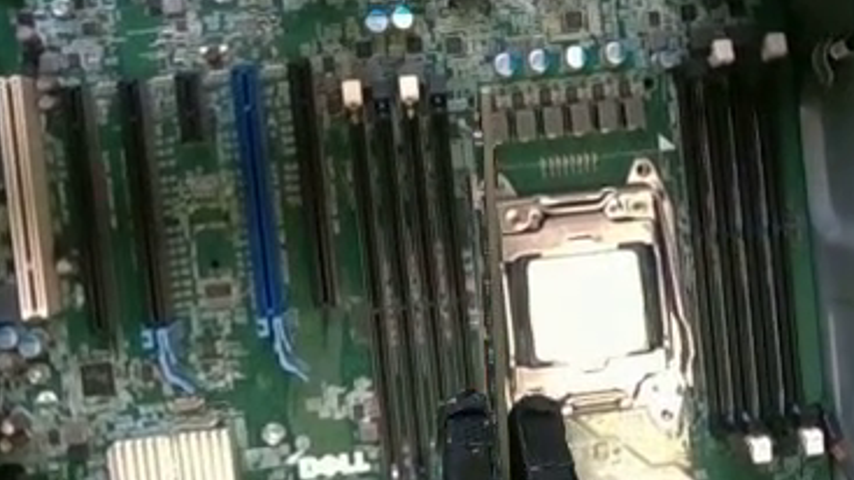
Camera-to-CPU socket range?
The estimated depth of the CPU socket from the camera is 340mm.
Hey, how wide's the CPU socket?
The CPU socket is approximately 66mm in width.
